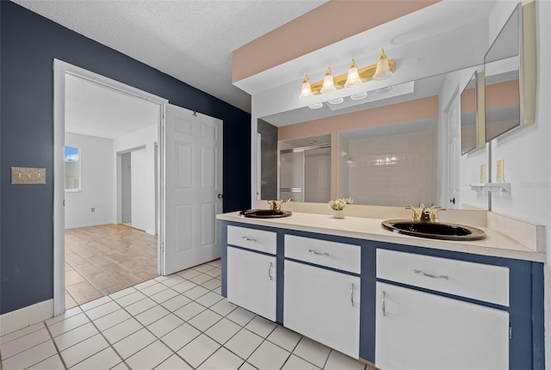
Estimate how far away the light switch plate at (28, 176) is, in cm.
162.3
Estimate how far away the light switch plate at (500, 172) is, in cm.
111.4
